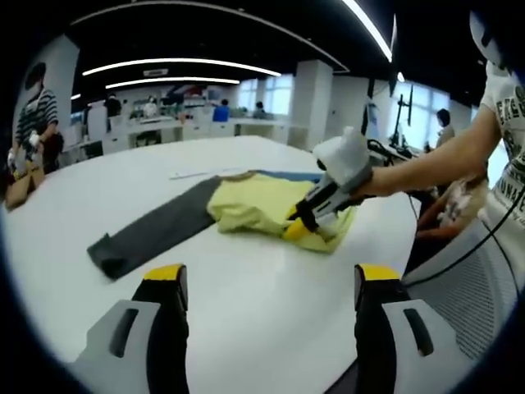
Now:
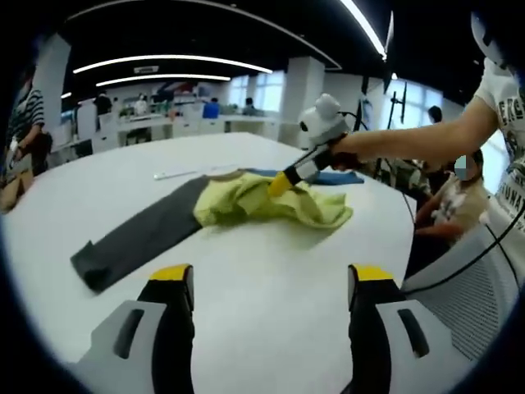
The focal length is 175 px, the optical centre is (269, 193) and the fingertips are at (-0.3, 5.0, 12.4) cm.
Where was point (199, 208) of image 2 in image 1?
[213, 205]
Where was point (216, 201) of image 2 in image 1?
[228, 199]
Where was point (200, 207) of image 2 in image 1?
[213, 204]
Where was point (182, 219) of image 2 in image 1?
[196, 216]
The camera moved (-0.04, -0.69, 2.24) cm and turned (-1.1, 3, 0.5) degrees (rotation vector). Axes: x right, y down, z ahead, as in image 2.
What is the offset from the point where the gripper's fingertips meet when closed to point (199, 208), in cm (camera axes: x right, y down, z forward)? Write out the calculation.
Same point in image 1: (213, 205)
Lens distortion: small
Corrected for the turn = (213, 205) rotated by (1.1, -3, -0.5) degrees = (203, 202)
Shift in y = 202 - 208 = -6 px, too small to triangulate
Depth ≈ 32.8 cm
Right of the camera ≈ -14.0 cm
Down from the camera ≈ 3.0 cm
From the fingertips = (right, down, depth) - fingertips = (-14.0, 3.0, 32.8) - (-0.3, 5.0, 12.4) = (-13.7, -2.0, 20.4) cm
Is that point where the fingertips would close? no
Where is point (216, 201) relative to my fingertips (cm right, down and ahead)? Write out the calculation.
Same point in image 1: (228, 199)
Lens distortion: small
Corrected for the turn = (228, 199) rotated by (1.1, -3, -0.5) degrees = (218, 196)
Shift in y = 196 - 201 = -5 px, too small to triangulate
Depth ≈ 29.6 cm
Right of the camera ≈ -9.4 cm
Down from the camera ≈ 1.3 cm
From the fingertips = (right, down, depth) - fingertips = (-9.4, 1.3, 29.6) - (-0.3, 5.0, 12.4) = (-9.1, -3.7, 17.2) cm
Is that point where the fingertips would close? no
